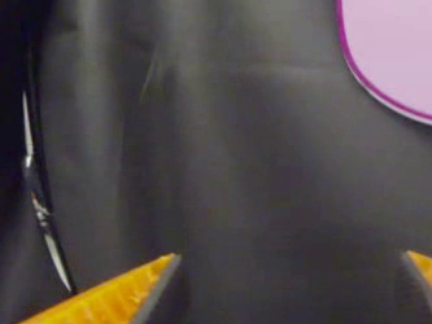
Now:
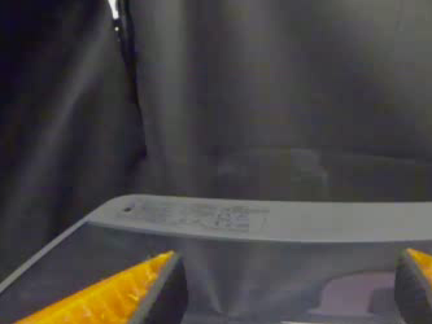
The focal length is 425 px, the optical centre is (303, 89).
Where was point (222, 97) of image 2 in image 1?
[194, 309]
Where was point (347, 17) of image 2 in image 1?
[361, 226]
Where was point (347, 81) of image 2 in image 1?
[354, 297]
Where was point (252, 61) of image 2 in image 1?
[231, 272]
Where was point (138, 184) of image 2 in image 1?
out of view
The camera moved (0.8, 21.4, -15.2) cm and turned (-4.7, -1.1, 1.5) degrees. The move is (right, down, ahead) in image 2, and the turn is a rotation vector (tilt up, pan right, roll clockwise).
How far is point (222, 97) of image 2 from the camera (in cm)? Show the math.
Same point in image 1: (194, 309)
Lens distortion: too large to triangulate
Depth by eye ≈ 53.9 cm
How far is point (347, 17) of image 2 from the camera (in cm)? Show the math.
Same point in image 1: (361, 226)
Lens distortion: too large to triangulate
Depth by eye ≈ 52.4 cm
